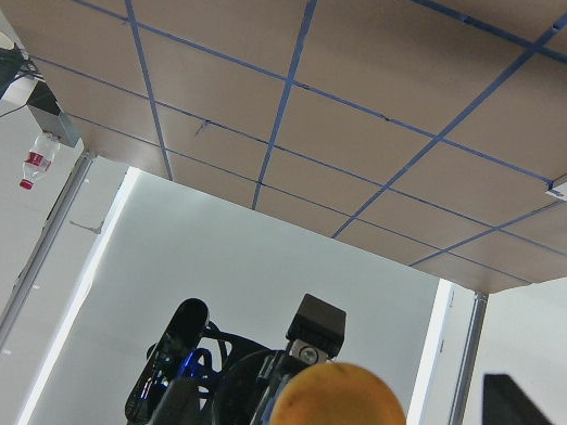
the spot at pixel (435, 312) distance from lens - 2165 mm
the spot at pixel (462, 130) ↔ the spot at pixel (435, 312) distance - 1610 mm
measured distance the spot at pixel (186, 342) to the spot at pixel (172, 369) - 20 mm
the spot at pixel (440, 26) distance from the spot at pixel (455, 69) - 74 mm
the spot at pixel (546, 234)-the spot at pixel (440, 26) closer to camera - the spot at pixel (440, 26)
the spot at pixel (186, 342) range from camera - 349 mm
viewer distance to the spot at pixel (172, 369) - 344 mm
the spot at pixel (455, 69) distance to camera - 591 mm
